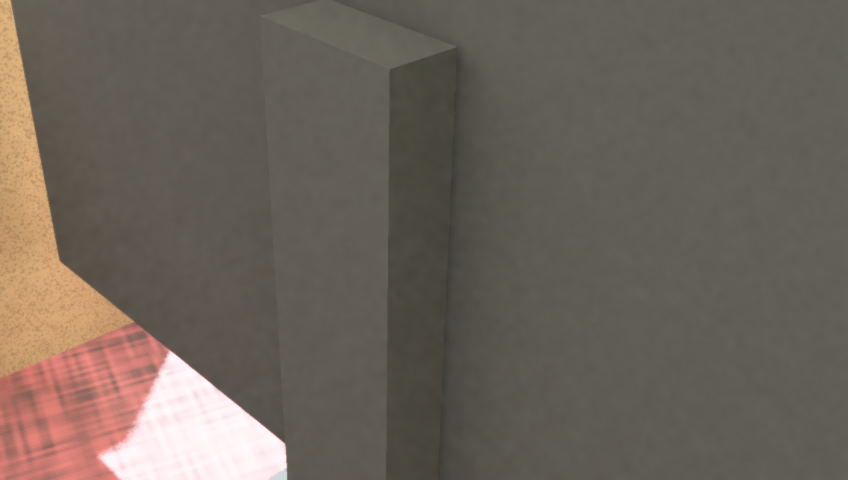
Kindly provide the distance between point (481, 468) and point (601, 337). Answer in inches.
about 3.3 inches
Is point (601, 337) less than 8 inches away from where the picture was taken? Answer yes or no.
no
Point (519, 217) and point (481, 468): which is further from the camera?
point (481, 468)
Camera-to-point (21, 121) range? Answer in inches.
about 21.0 inches
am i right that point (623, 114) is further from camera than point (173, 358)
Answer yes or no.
no
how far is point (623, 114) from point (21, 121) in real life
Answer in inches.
about 15.3 inches
